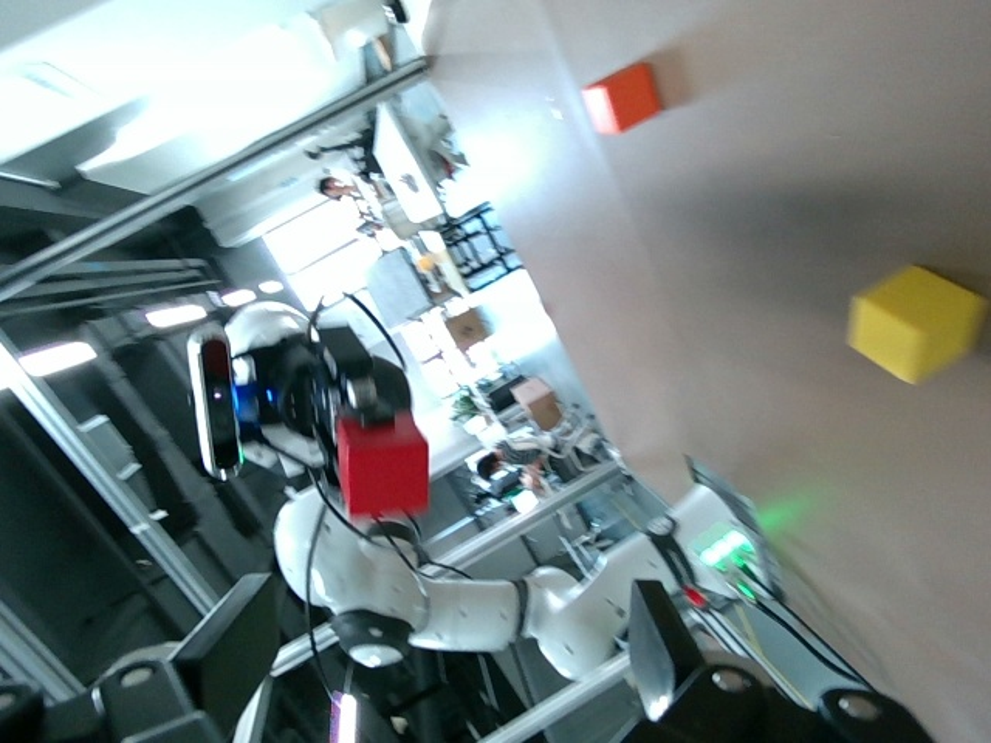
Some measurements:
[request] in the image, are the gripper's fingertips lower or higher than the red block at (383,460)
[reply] lower
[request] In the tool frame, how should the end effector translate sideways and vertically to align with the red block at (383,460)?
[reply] 62 mm to the left, 22 mm down
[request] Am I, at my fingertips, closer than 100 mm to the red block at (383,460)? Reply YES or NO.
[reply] NO
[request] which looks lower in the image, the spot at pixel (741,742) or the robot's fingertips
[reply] the spot at pixel (741,742)
